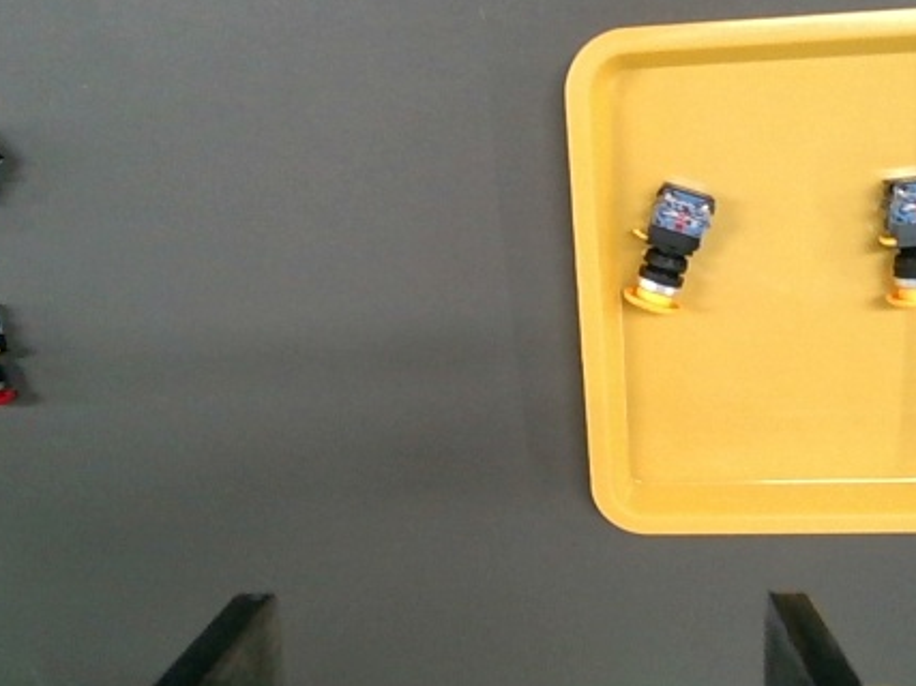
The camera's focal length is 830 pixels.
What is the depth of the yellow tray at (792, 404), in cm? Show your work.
Real span ≈ 33.2 cm
Edge pixels: (797, 18), (804, 530)
Span in pixels = √((804 - 797)² + (530 - 18)²) = 512 px
Distance from the camera = focal length · real span / span in pixels = 830 · 33.2 / 512 = 53.8 cm
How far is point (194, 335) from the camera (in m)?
0.607
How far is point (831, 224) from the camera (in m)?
0.531
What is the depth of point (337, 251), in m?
0.575
